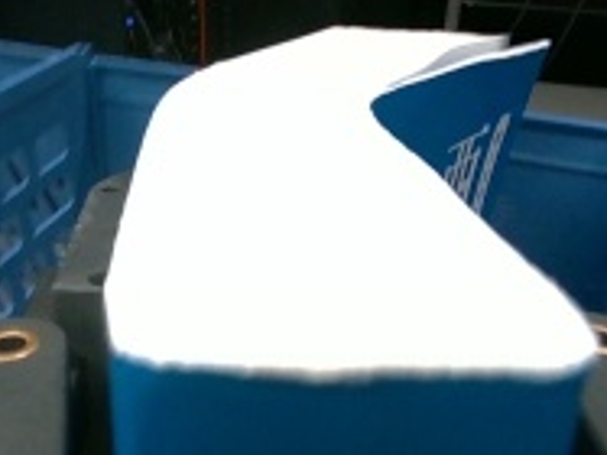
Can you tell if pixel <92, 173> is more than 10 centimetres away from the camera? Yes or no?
yes

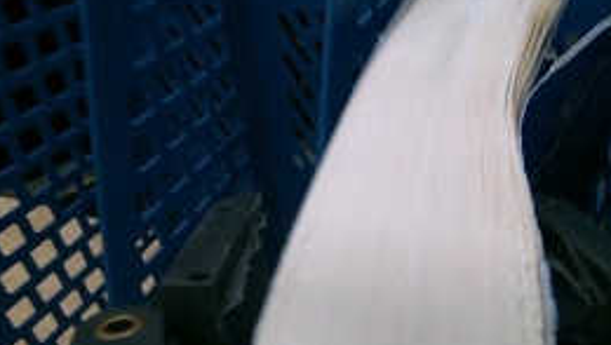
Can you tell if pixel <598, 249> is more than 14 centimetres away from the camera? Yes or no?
no

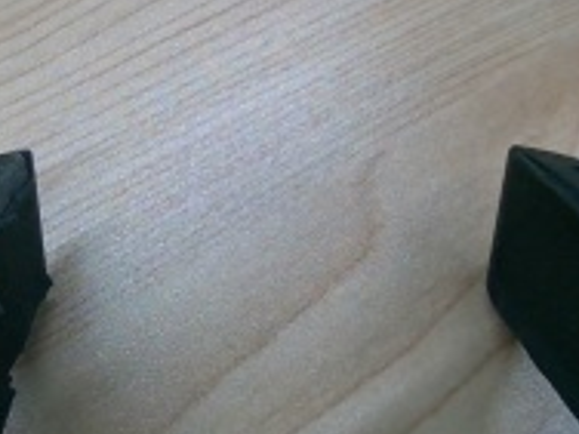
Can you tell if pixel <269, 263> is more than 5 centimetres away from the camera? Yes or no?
yes

